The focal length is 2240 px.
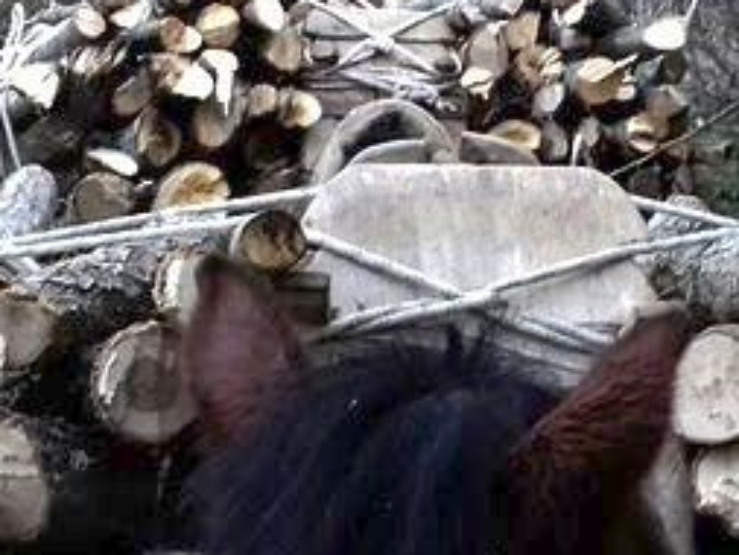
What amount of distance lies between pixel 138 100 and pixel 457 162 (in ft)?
3.41

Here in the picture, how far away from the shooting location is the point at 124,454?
2715mm

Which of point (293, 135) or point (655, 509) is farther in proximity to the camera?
point (293, 135)

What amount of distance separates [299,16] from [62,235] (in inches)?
66.8

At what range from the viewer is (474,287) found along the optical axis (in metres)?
3.04

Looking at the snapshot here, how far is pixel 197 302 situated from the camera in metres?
2.37

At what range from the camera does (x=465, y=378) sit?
2.31 m

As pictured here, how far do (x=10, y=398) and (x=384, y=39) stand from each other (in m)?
2.24

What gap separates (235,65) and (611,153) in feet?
2.72

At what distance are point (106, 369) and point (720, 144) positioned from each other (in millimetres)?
3628

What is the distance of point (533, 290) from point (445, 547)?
959 millimetres

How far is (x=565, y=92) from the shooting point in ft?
15.3

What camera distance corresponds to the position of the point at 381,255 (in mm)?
3081

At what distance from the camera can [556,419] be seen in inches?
81.9

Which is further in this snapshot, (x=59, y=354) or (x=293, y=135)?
(x=293, y=135)

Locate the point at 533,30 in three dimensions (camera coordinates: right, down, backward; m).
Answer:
(0.35, -0.53, -4.80)

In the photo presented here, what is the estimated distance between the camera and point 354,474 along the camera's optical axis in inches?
82.7

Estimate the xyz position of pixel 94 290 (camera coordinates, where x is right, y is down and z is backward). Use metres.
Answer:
(-0.34, 0.02, -2.77)

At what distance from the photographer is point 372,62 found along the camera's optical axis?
475cm

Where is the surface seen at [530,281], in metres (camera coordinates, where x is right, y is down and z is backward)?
(0.21, 0.01, -2.97)
